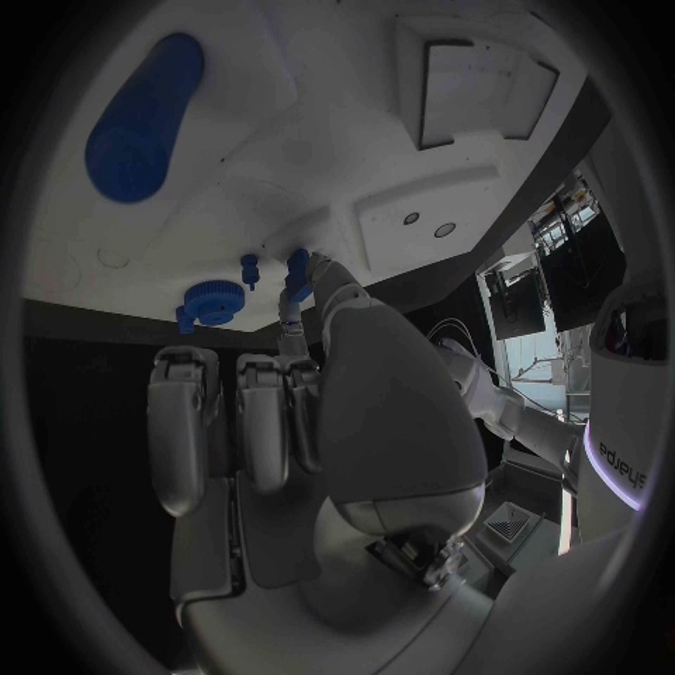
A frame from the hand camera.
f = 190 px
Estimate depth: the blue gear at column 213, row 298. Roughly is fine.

145 mm

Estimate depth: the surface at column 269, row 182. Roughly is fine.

80 mm

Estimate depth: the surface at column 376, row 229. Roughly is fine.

133 mm

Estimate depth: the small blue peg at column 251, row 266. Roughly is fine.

131 mm

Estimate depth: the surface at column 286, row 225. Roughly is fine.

115 mm

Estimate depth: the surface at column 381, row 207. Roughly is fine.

109 mm

